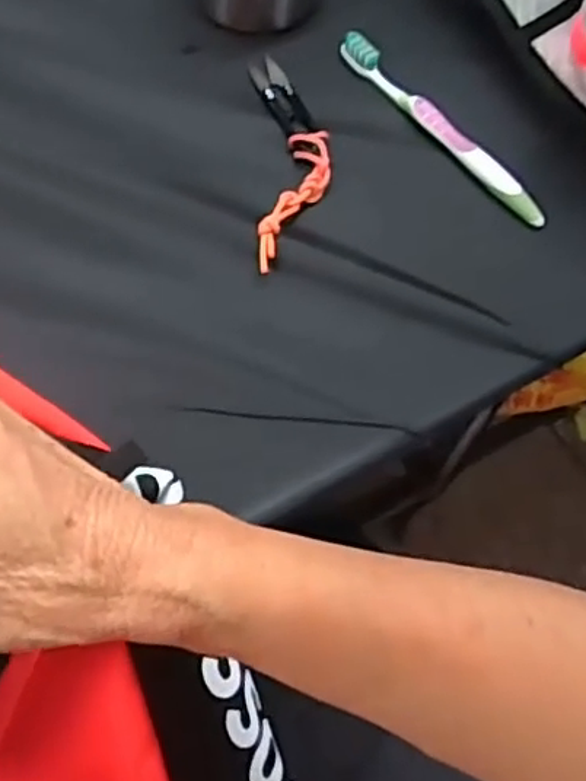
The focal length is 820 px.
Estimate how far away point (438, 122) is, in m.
0.533
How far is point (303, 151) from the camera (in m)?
0.518
